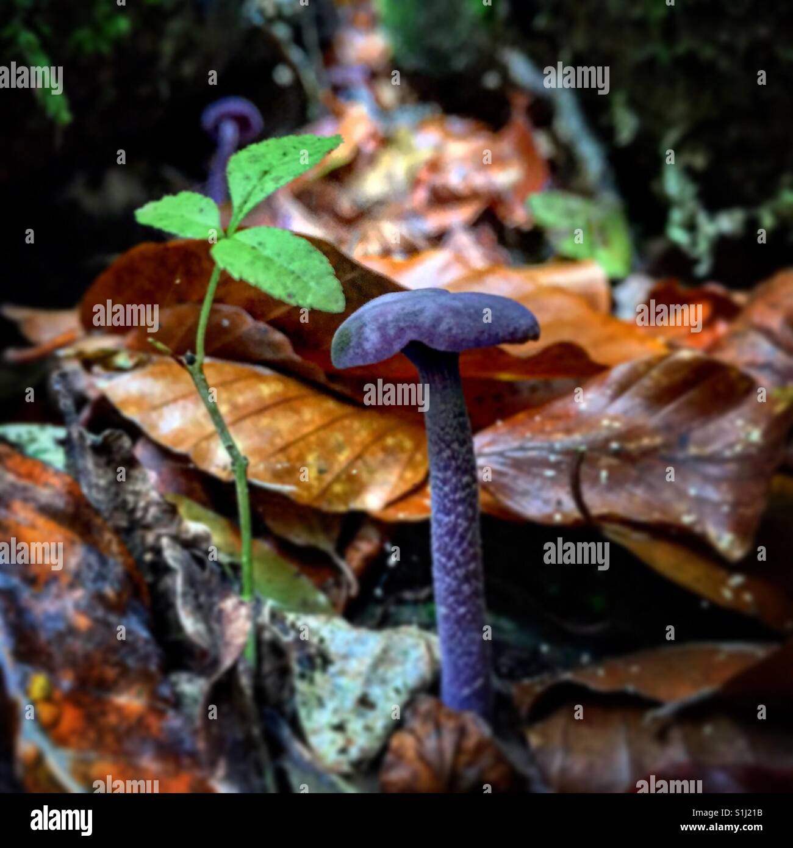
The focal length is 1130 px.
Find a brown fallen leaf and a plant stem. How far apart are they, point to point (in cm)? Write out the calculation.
Brown fallen leaf: at (278, 433), depth ≈ 21.6 cm
Plant stem: at (229, 449), depth ≈ 19.9 cm
Difference in the image plane ≈ 0.7 cm
Depth difference = 21.6 - 19.9 = 1.7 cm
Distance = √(difference in the image plane² + depth difference²) = √(0.7² + 1.7²) = 1.8 cm
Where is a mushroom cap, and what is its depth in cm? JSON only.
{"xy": [429, 324], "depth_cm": 17.9}
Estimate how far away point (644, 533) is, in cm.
24.5
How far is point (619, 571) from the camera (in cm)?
25.6
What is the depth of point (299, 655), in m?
0.220
